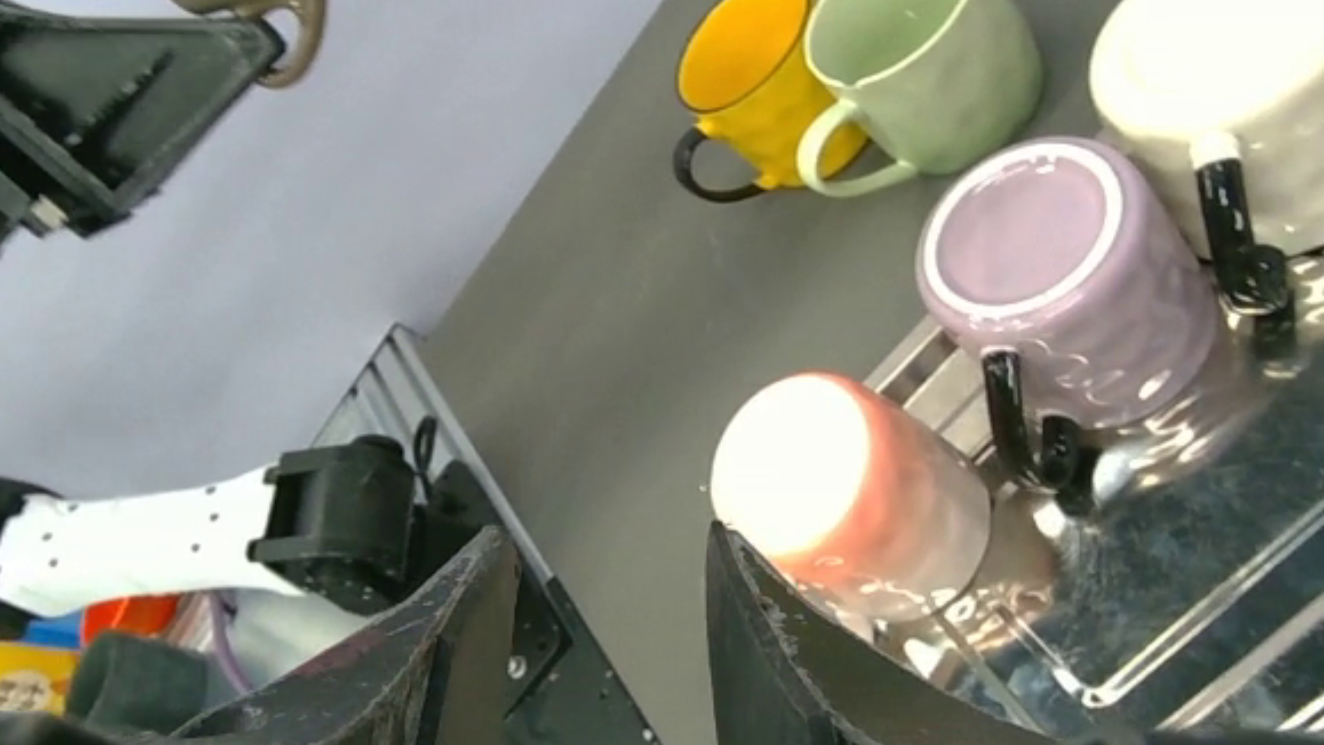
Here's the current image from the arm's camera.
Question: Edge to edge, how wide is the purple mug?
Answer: ~7.8 cm

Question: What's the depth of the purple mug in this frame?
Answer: ~30.3 cm

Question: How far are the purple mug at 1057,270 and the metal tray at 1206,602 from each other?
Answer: ~12.9 cm

